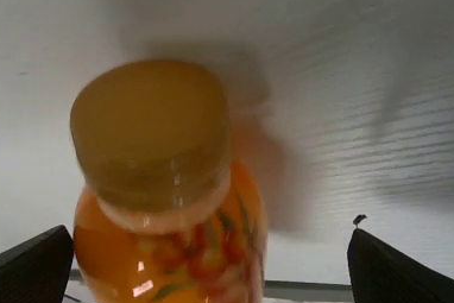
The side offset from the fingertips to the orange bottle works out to 0.9 cm to the left.
